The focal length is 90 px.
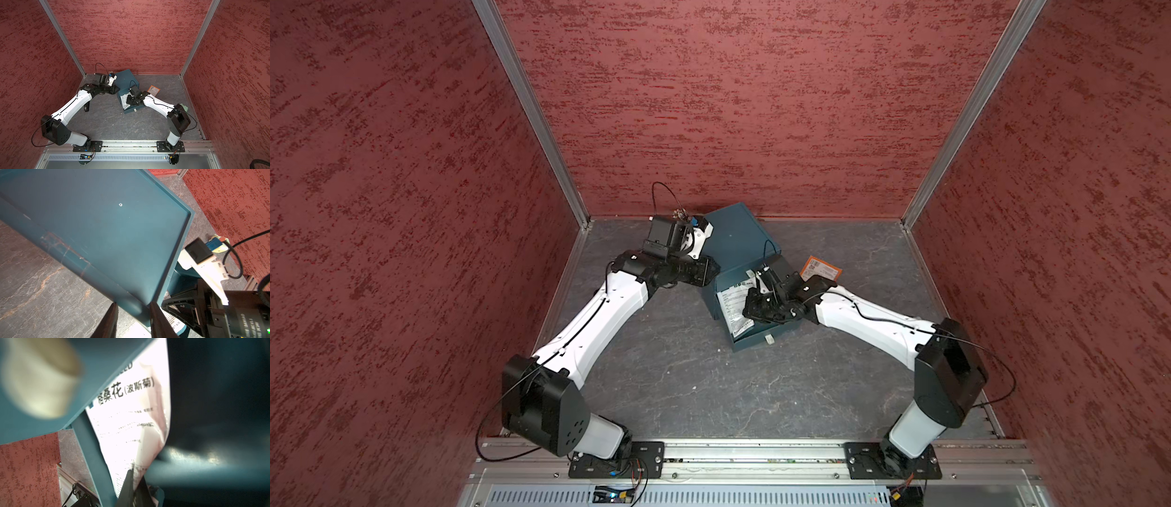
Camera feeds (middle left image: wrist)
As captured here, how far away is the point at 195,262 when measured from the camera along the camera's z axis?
6.09 inches

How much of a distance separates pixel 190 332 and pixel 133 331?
0.673ft

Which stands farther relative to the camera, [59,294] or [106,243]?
[59,294]

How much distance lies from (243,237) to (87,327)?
32.47 inches

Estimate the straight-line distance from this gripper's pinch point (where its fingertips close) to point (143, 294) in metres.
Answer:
0.014

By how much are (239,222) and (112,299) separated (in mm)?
759

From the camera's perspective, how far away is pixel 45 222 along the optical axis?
87 mm

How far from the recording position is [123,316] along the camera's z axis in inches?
11.36

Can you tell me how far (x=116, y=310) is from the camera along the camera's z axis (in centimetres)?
9.1

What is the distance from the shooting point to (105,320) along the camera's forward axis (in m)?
0.071

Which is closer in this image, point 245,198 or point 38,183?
point 38,183

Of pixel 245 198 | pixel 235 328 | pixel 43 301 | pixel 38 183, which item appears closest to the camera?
pixel 38 183

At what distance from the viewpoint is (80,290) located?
27.3 cm

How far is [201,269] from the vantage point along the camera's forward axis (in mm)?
149

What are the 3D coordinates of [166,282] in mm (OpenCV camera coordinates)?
(39, 33, 114)

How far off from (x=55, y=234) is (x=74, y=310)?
251mm

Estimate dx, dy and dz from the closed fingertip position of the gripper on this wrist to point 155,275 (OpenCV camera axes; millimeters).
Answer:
(26, -25, 18)

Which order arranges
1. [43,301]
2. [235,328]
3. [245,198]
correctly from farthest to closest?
[245,198] → [43,301] → [235,328]

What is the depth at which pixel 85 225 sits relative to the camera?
3.94 inches

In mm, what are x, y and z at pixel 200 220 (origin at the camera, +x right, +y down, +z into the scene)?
(383, -175, 545)

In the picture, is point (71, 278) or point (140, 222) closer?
point (140, 222)

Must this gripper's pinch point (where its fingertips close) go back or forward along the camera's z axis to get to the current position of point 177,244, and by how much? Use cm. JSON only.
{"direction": "forward", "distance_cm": 4.6}

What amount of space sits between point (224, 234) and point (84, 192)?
781mm

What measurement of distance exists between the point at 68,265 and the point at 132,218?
8.8cm

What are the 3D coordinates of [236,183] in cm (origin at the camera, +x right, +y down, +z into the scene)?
(51.3, -32.6, 47.2)

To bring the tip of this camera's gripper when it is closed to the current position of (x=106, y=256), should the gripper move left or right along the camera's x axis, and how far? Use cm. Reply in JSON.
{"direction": "left", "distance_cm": 2.9}

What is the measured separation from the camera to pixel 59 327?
23.8cm
